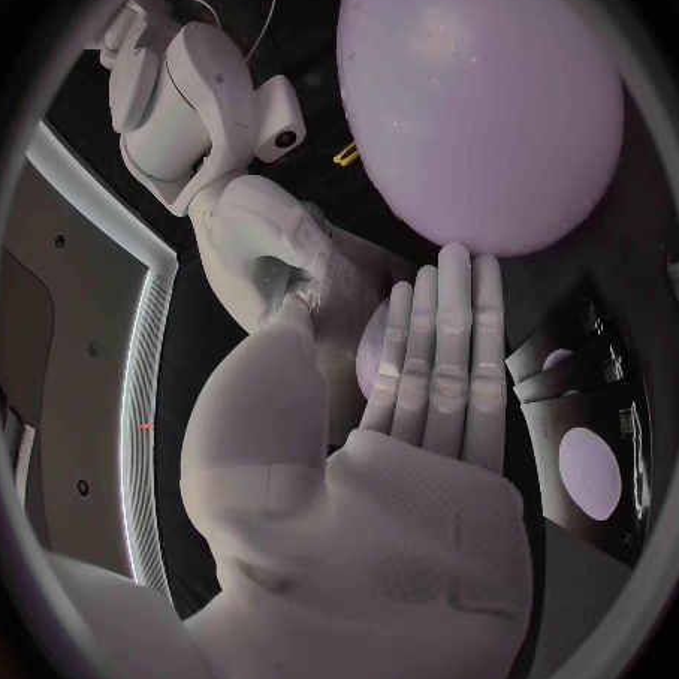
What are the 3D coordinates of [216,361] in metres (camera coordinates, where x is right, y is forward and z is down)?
(-0.552, 0.810, 0.078)

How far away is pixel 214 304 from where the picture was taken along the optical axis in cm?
91.3

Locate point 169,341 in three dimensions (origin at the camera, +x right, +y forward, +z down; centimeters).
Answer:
(-109.7, 104.4, 1.3)

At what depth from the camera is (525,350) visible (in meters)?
0.176

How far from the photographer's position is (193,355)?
2.941 ft

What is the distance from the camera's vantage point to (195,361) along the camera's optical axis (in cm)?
87.8

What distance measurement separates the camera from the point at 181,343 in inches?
38.29

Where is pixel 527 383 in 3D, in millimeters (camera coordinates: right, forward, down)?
(221, 173, 42)

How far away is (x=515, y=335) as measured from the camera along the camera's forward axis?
19.6cm

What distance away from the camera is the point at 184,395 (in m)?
0.858

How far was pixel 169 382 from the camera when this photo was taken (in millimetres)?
944

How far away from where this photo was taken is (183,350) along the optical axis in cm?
95.0
